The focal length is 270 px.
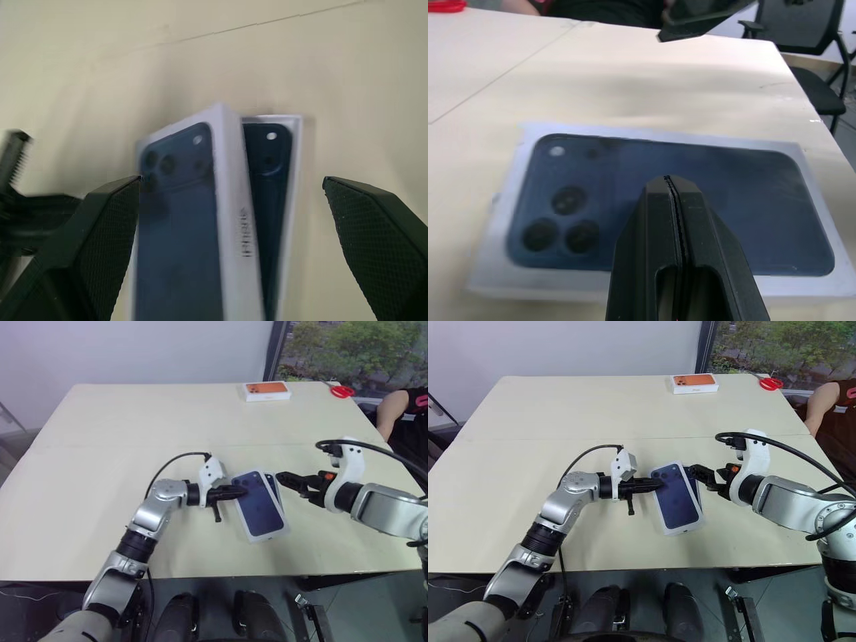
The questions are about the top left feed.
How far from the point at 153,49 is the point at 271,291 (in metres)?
0.283

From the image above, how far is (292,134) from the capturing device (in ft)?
0.625

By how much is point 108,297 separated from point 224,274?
88mm

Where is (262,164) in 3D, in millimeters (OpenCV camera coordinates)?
(36, 3, 184)

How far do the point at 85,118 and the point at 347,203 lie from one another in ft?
1.017

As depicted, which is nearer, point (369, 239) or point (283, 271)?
point (369, 239)

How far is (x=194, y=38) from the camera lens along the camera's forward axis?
28.9 centimetres

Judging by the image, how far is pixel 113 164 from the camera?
10.66 inches

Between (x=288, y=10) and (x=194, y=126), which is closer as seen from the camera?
(x=194, y=126)

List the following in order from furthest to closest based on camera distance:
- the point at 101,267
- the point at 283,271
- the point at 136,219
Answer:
the point at 283,271
the point at 136,219
the point at 101,267

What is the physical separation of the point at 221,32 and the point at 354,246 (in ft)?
0.833

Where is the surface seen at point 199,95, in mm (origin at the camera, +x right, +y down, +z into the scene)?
(-11, -63, 256)

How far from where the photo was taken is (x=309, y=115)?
0.197 meters

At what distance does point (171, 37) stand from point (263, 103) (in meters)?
0.160

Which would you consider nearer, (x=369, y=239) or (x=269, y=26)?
(x=369, y=239)

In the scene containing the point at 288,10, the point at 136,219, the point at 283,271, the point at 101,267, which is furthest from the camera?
the point at 288,10

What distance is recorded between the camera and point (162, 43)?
1.019 feet

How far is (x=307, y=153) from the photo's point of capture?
0.608ft

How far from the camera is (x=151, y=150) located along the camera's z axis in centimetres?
19.9

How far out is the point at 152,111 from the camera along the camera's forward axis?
0.275 m

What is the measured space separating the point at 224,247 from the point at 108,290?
0.088m

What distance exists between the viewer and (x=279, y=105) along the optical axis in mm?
210

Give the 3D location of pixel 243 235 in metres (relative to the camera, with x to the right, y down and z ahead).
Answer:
(0.020, 0.045, 0.158)
